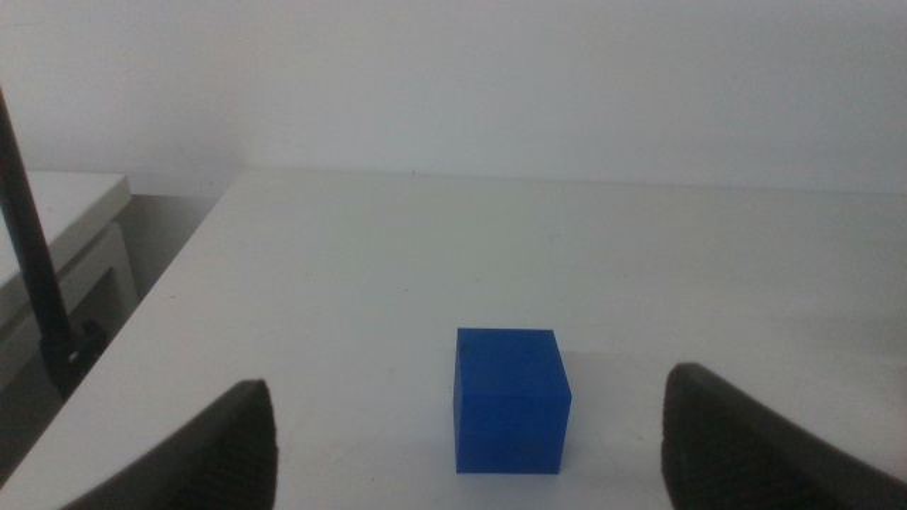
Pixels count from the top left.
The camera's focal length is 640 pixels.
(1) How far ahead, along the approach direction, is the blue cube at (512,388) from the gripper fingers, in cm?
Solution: 14.6 centimeters
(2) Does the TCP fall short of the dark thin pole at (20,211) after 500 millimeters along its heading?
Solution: No
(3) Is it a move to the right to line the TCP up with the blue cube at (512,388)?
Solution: Yes
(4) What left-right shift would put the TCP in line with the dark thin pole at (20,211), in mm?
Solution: 284 millimeters left
